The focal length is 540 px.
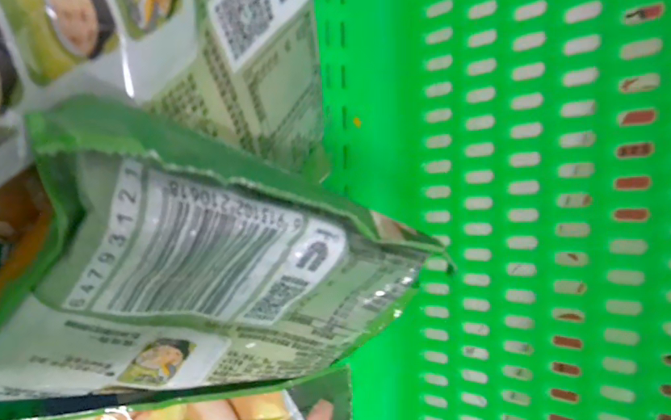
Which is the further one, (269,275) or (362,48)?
(362,48)

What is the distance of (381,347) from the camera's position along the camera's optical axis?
0.195m

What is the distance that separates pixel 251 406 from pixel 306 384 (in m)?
0.019

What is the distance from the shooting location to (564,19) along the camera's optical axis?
16.8cm

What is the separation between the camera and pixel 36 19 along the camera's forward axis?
0.077 m

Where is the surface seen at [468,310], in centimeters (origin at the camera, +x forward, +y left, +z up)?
(18.4, -3.9, -3.0)

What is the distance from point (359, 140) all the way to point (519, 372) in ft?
0.268

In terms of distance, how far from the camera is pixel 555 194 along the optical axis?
171 mm

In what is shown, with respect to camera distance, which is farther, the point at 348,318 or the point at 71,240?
the point at 348,318

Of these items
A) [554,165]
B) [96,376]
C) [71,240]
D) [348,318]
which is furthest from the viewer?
[554,165]

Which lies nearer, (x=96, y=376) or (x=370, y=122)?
(x=96, y=376)

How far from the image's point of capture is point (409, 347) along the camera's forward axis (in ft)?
0.639

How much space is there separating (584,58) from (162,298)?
4.83 inches

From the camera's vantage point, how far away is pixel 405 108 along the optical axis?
0.192 metres

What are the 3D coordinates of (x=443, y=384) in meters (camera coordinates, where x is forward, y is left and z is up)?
(0.190, -0.034, -0.055)

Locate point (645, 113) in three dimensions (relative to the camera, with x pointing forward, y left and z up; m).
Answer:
(0.160, -0.070, 0.019)

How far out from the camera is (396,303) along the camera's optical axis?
15.7 centimetres

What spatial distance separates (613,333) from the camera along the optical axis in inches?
6.49

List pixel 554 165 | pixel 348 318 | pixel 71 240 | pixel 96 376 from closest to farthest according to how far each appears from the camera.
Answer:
pixel 71 240 → pixel 96 376 → pixel 348 318 → pixel 554 165

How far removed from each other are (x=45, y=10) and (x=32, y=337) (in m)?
0.051

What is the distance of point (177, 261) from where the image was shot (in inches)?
3.76

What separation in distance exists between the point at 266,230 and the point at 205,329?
2.6 cm

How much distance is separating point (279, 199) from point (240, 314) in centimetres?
2.7
